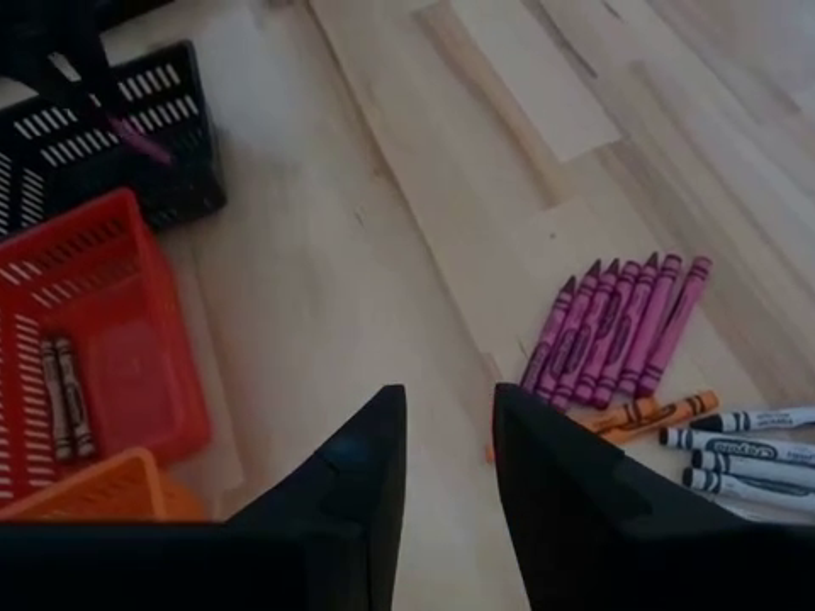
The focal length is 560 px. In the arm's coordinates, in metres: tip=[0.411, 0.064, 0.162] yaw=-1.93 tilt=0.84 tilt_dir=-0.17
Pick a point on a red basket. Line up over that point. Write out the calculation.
Red basket: at (4, 306)
Going straight down, the gripper lands at: (490, 507)
Error right in the picture ~ -0.273 m
Error up in the picture ~ 0.110 m
Picture right, in the arm's axes = (cos(yaw), sin(yaw)) = (cos(-1.93), sin(-1.93)) = (-0.352, -0.936)
Picture up, in the arm's axes = (-sin(yaw), cos(yaw)) = (0.936, -0.352)
Move = error right * picture right + error up * picture up = -0.273 * (-0.352, -0.936) + 0.110 * (0.936, -0.352) = (0.199, 0.217) m
New position = tip + move = (0.411, 0.064) + (0.199, 0.217) = (0.610, 0.281) m
Distance to move = sqrt(0.199**2 + 0.217**2) = 0.294 m
Lined up already (within 0.02 m)? 0.294 >= 0.02, so no
